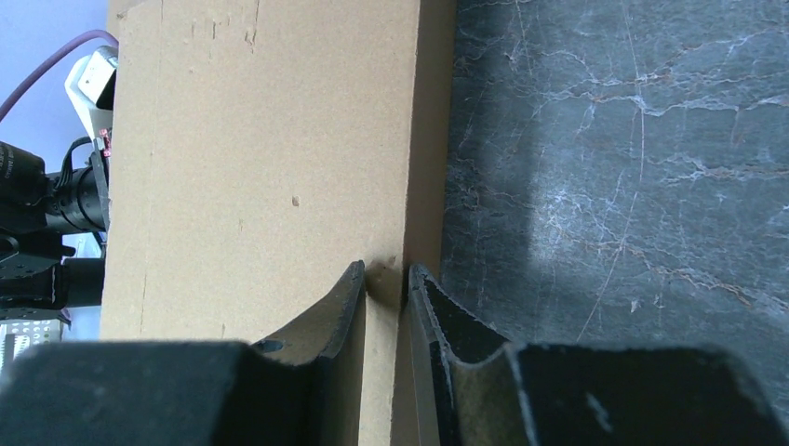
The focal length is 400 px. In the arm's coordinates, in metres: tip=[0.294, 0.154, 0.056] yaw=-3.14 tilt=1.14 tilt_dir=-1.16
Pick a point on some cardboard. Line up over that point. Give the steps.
Cardboard: pixel (280, 130)
Spot straight below the gripper: (388, 269)
Gap right in the image: about -0.049 m
Gap up in the image: about 0.059 m
Image right, in the arm's axes = (cos(yaw), sin(yaw)) = (cos(-3.14), sin(-3.14)) = (-1.000, -0.002)
Image up, in the arm's axes = (-sin(yaw), cos(yaw)) = (0.002, -1.000)
Move = gap right * image right + gap up * image up = -0.049 * (-1.000, -0.002) + 0.059 * (0.002, -1.000) = (0.049, -0.059) m
Target = tip + move = (0.294, 0.154) + (0.049, -0.059) = (0.343, 0.095) m
Length of the move = sqrt(0.049^2 + (-0.059)^2) = 0.077 m
Lined up already (within 0.02 m)? 0.077 >= 0.02, so no
